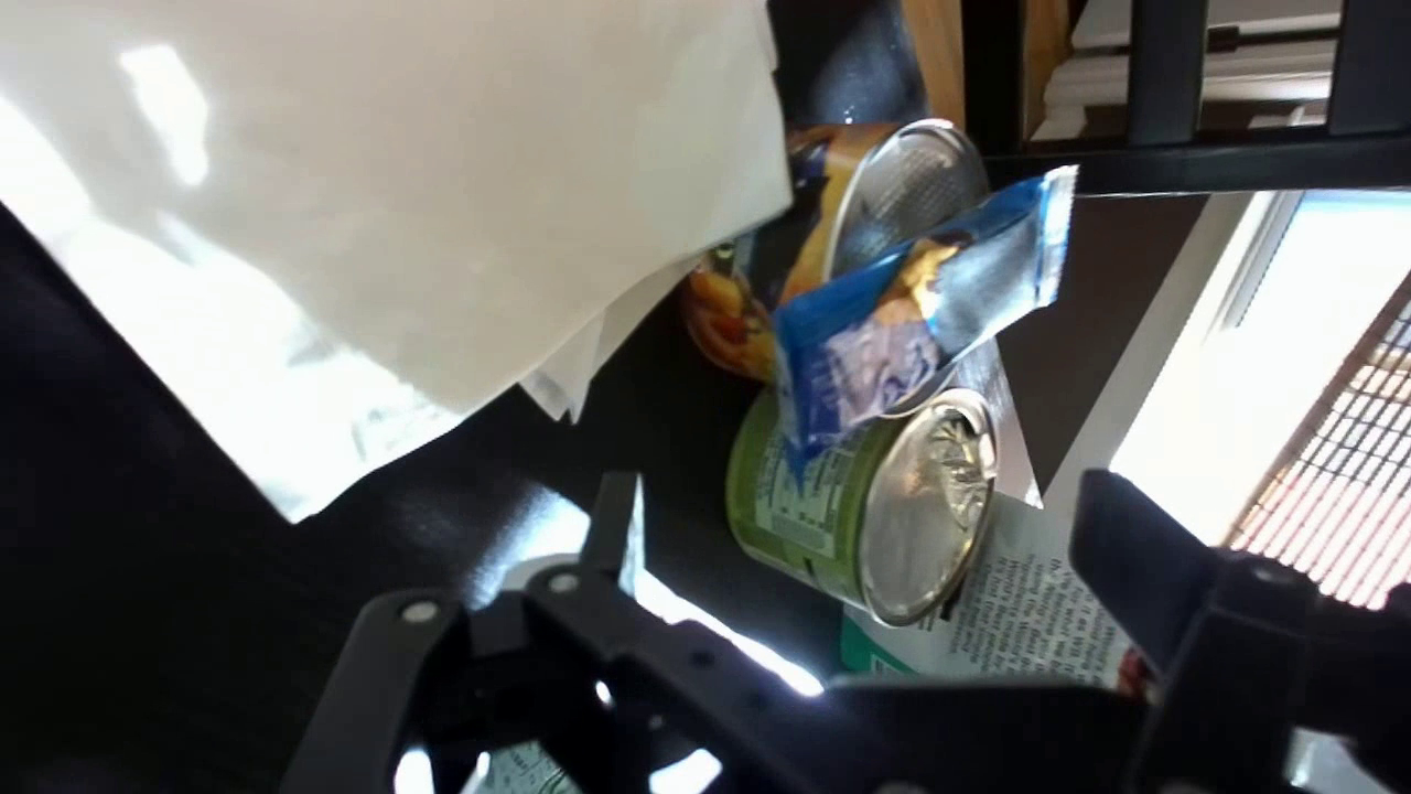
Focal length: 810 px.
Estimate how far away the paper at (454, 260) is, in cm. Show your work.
Real size ~ 14.5 cm
Endpoints: (54, 260), (695, 260)
Size in pixels = 695 - 54 = 641 px
Distance from the camera = focal length * real size / size in pixels = 810 * 14.5 / 641 = 18.3 cm
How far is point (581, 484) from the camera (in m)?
0.245
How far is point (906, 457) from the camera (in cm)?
26.1
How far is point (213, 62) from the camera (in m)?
0.153
